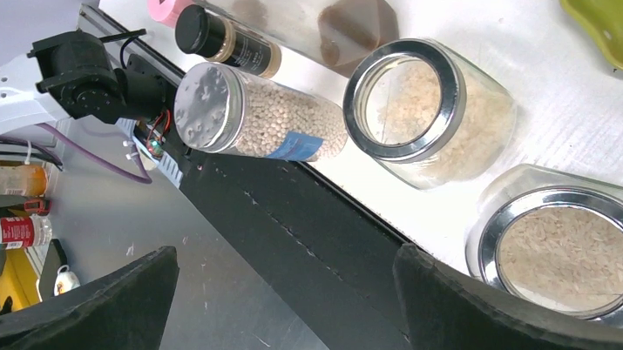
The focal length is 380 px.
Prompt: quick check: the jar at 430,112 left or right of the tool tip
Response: right

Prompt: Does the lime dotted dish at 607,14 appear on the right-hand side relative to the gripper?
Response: Yep

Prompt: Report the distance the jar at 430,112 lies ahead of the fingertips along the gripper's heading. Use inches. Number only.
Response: 3

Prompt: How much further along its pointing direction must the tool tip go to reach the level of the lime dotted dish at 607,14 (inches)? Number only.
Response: 6

